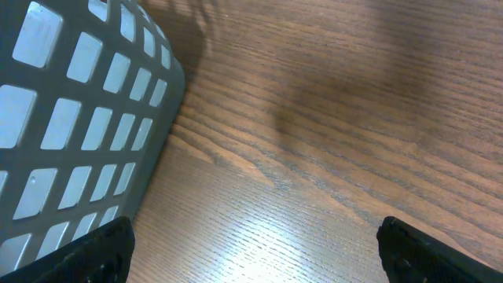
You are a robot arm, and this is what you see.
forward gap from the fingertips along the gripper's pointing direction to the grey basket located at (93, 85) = 0.053 m
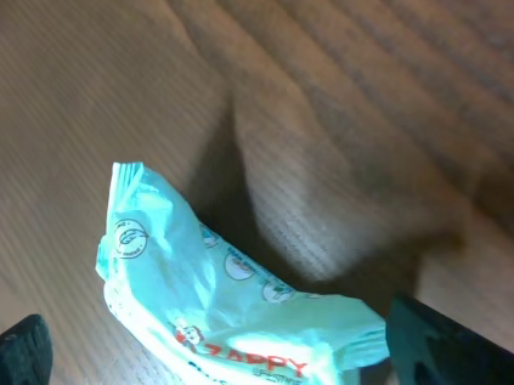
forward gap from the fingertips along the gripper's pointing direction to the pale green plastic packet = 0.016 m
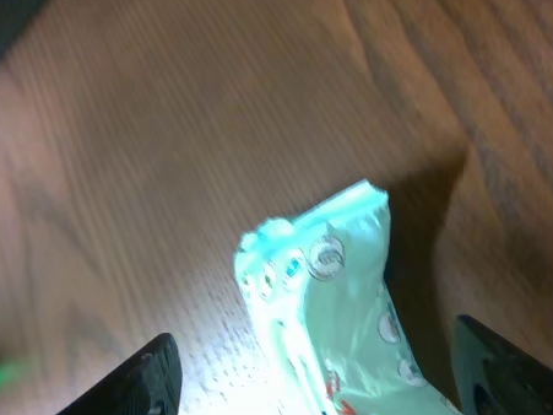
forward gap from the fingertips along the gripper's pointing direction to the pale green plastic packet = 0.023 m
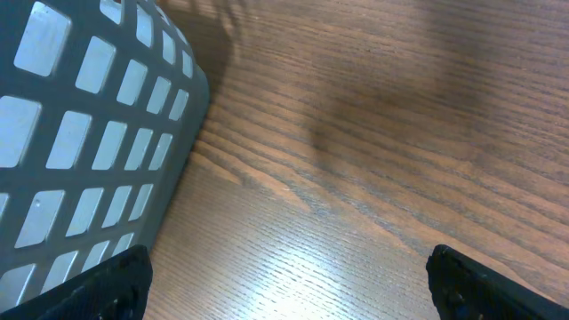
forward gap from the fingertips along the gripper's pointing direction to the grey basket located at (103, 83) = 0.052 m
